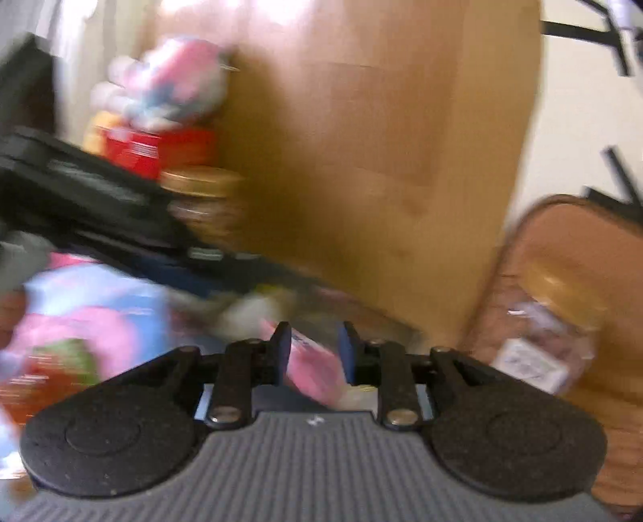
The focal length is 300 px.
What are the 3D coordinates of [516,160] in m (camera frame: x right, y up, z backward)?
(0.154, 0.076, -0.186)

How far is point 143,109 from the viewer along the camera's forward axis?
274mm

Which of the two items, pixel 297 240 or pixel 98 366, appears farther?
pixel 297 240

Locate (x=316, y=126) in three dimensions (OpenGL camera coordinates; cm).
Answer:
(0.0, 13.3, -27.9)

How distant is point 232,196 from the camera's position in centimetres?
30.7

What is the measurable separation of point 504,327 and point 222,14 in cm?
50.8

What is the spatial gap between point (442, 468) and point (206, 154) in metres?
0.39

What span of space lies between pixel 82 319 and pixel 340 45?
388 millimetres

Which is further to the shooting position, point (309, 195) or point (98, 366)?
point (309, 195)

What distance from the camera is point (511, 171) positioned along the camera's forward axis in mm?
191

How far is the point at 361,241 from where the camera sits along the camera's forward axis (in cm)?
27.8

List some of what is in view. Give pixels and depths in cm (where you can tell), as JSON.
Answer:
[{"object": "pink packet", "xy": [314, 370]}, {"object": "soft toy", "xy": [169, 84], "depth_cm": 27.4}]

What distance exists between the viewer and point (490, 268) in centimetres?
22.0

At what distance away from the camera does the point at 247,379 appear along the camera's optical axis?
7.0cm

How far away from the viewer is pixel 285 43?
0.894 feet

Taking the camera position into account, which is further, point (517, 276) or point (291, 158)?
point (291, 158)

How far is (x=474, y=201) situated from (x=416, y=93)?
0.10m

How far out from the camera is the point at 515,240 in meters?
0.20
